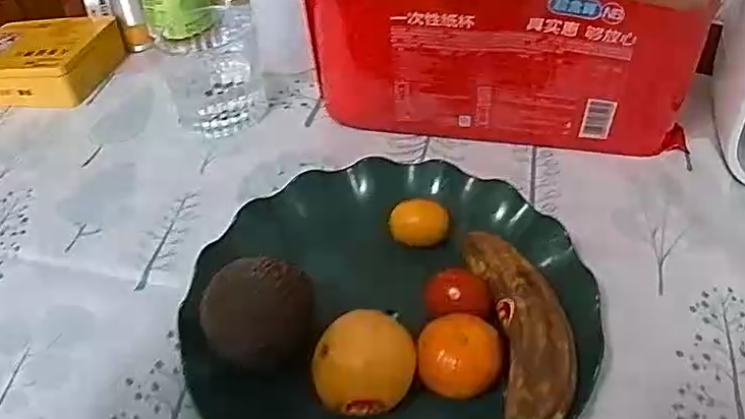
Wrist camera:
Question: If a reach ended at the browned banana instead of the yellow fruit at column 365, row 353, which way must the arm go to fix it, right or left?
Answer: Left

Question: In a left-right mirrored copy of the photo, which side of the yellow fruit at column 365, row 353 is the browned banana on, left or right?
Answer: Left

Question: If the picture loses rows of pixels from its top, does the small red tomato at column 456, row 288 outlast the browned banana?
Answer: No

